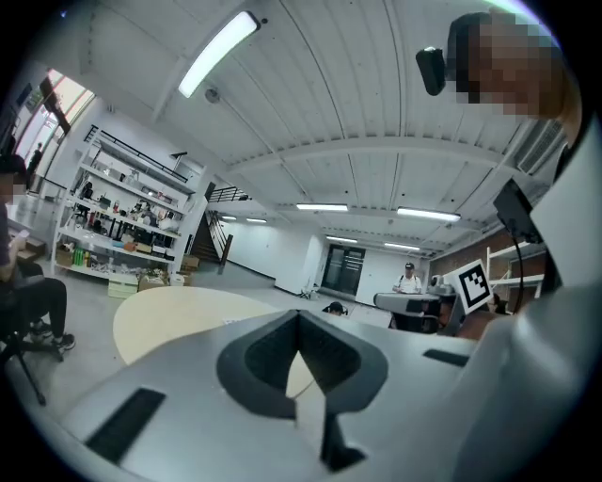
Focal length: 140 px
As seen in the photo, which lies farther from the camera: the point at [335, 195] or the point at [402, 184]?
the point at [335, 195]

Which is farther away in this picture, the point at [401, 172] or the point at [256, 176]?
the point at [256, 176]

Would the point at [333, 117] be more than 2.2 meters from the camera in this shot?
no

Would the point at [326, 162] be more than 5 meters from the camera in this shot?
no

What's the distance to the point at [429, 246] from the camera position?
about 3.88 meters

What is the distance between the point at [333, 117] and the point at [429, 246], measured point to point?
about 5.11 meters

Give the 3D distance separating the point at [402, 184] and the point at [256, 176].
about 3.15 meters

